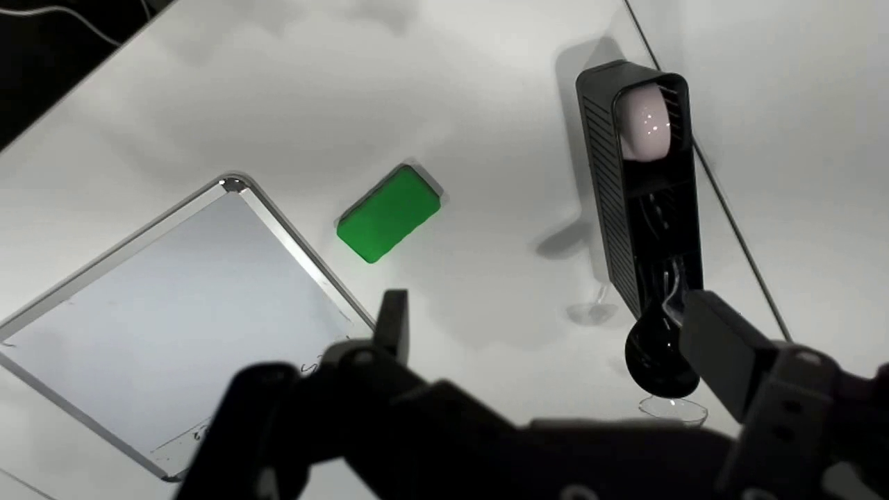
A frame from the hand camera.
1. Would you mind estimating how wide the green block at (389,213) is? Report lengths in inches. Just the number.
2.4
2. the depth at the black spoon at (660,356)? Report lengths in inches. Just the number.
16.1
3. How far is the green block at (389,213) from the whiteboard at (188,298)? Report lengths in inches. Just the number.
9.6
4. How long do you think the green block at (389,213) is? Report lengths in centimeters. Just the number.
11.4
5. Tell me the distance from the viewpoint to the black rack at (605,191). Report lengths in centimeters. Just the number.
50.2
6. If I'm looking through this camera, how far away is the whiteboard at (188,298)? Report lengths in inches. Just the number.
22.1
